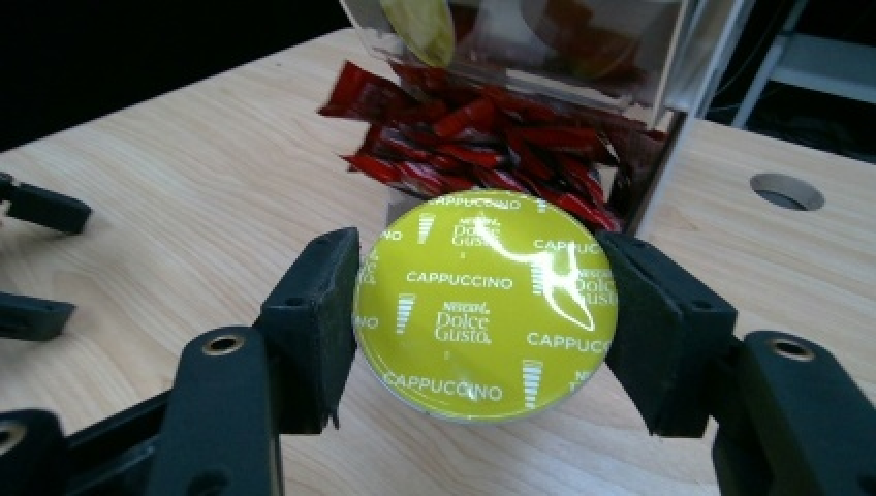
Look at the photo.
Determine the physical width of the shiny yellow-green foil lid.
~5.4 cm
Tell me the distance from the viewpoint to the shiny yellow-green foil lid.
~9.1 cm
